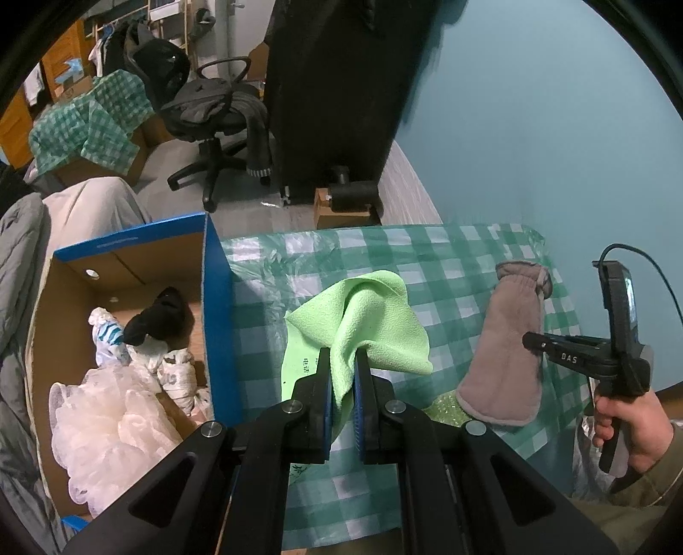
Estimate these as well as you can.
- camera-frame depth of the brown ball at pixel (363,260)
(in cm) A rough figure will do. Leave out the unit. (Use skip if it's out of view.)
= skip
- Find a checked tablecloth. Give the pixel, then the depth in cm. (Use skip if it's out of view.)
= (448,256), 37 cm
